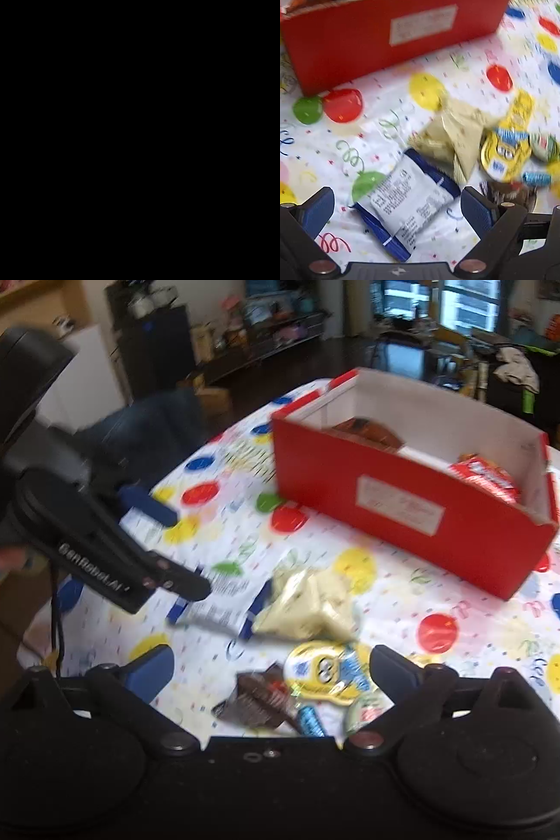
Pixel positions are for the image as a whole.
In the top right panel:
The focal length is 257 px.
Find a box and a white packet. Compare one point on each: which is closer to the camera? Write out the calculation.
Box: at (387, 25), depth ≈ 22.8 cm
White packet: at (411, 203), depth ≈ 20.3 cm
Depths: 20.3 < 22.8
Closer to the camera: white packet
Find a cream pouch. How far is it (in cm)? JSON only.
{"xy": [452, 131], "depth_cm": 21.1}
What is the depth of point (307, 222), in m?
0.106
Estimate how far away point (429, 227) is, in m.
0.210
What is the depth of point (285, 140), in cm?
23.9
